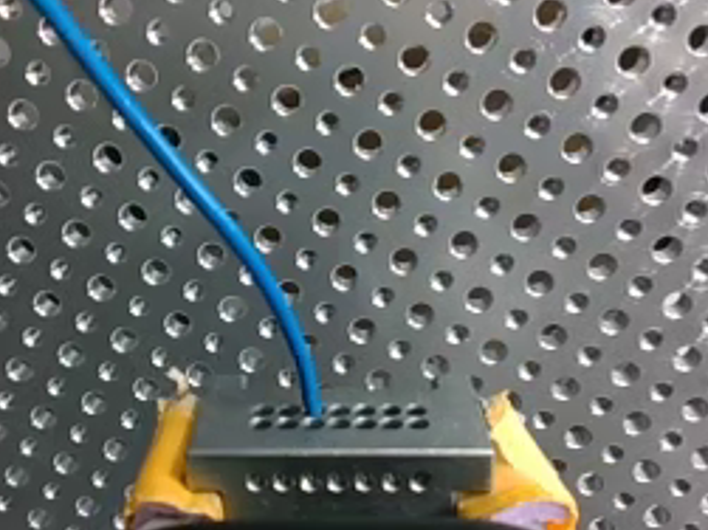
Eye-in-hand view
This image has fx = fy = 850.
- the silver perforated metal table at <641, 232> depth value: 0.273 m.
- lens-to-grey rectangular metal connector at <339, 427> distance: 0.117 m.
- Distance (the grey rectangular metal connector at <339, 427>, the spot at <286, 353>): 0.175 m.
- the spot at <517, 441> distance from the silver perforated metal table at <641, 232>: 0.170 m.
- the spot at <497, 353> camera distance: 0.292 m.
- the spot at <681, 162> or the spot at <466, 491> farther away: The spot at <681, 162>.
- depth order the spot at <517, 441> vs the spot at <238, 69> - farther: The spot at <238, 69>.
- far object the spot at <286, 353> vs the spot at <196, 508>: The spot at <286, 353>.
